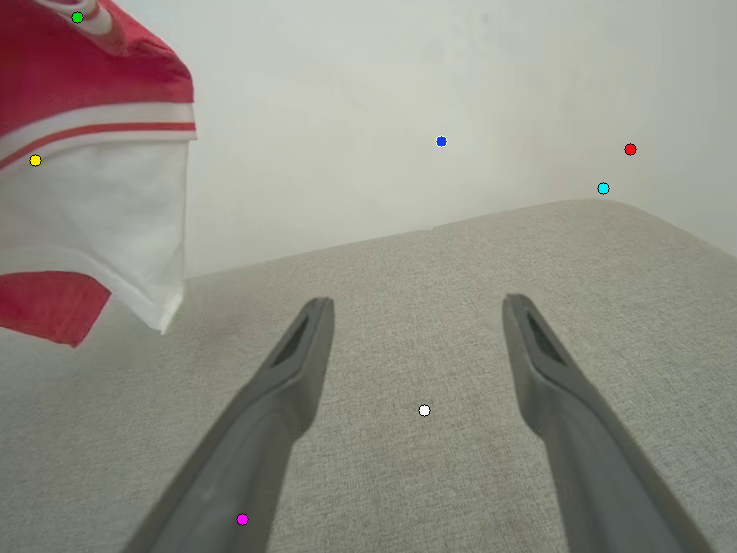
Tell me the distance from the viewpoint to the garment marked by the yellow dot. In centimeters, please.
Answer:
20.9 centimetres
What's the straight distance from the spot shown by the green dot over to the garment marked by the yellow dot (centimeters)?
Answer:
7.4 centimetres
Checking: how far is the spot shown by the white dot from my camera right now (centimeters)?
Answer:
22.8 centimetres
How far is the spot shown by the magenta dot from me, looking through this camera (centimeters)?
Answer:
6.3 centimetres
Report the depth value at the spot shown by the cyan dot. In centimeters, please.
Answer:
61.0 centimetres
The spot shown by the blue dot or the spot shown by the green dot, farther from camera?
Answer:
The spot shown by the blue dot
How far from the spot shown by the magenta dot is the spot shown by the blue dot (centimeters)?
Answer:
57.9 centimetres
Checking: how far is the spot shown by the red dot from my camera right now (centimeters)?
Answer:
58.7 centimetres
